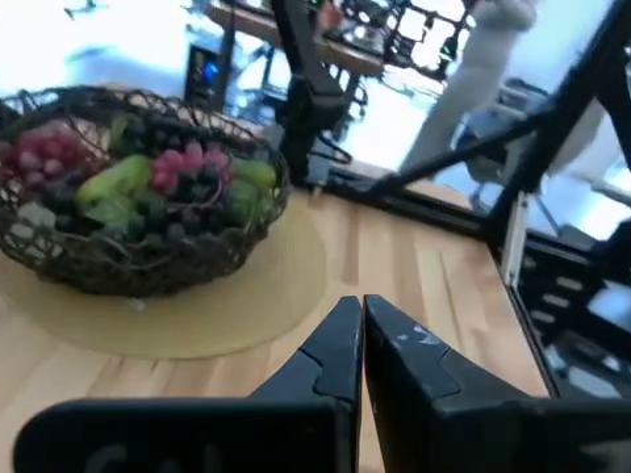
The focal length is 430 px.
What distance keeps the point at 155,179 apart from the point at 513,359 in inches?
18.12

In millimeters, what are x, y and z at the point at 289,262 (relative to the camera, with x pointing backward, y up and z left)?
(-537, -32, 32)

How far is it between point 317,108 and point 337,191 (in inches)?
5.92

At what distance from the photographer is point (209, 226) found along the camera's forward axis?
1.265 ft

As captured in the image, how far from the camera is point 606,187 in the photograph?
2.578ft

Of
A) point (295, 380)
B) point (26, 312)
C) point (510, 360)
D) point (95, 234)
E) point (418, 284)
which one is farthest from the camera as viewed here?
point (418, 284)

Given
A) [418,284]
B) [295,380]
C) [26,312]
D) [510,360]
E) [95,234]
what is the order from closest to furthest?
[295,380] → [95,234] → [26,312] → [510,360] → [418,284]

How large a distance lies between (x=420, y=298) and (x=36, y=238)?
1.390 ft

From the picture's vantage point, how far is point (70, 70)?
115.37 inches

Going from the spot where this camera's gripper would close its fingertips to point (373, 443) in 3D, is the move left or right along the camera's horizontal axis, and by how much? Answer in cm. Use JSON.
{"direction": "right", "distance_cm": 3.9}

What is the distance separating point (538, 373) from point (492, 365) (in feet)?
0.210

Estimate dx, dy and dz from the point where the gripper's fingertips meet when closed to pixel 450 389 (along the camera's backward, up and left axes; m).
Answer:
(0.049, -0.002, -0.008)

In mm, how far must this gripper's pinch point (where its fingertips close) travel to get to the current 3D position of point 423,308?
453

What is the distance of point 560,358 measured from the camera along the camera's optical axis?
125.2 cm

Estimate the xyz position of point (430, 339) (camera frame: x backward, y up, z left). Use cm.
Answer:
(-7.9, -1.9, -2.1)

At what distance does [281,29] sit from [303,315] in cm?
44.4

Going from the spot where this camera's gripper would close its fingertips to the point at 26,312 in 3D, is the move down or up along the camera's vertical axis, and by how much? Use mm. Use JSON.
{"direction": "down", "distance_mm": 46}

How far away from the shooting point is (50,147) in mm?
426

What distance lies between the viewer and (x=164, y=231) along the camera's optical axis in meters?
0.364

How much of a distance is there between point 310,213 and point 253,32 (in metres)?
1.708

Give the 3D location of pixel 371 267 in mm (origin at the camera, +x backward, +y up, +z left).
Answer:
(-578, -42, -76)

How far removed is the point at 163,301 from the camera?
425 millimetres

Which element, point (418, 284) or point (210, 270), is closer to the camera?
point (210, 270)

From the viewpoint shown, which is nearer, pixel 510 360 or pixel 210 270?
pixel 210 270

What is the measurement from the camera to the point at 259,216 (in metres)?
0.415

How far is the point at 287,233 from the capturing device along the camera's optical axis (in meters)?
0.584

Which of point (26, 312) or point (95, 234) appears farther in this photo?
point (26, 312)
